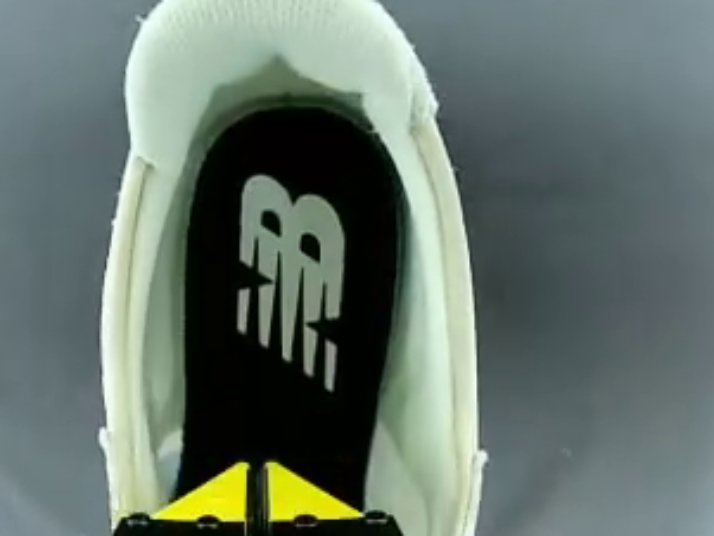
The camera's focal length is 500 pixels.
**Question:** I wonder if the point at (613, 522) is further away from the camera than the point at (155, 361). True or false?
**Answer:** True

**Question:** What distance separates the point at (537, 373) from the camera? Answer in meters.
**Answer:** Roughly 0.186 m

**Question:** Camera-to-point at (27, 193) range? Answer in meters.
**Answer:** Roughly 0.168 m

